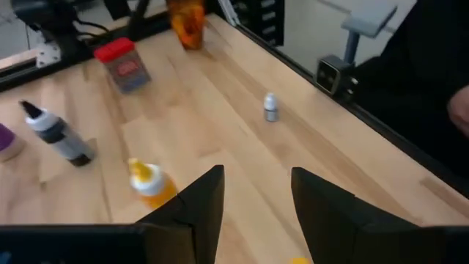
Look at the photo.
Q1. How far would the fingers have to move in a straight line to touch the small white-capped bottle at (271, 109)? Answer in cm. Return JSON.
A1. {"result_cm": 24.7}

Q2. How far in front of the tool tip does the orange-yellow bottle at (154, 185) sit along the approach axis, ignoring sideways offset? Answer in cm. Return JSON.
A2. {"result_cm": 8.7}

Q3. up or down in the picture so the gripper points at the orange-yellow bottle at (154, 185)
Return JSON.
A3. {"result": "down"}

Q4. Estimate how far the orange-yellow bottle at (154, 185) sits to the left or right of the gripper tips. Answer in cm. Return JSON. Use signs: + is right.
A4. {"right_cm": -8.4}

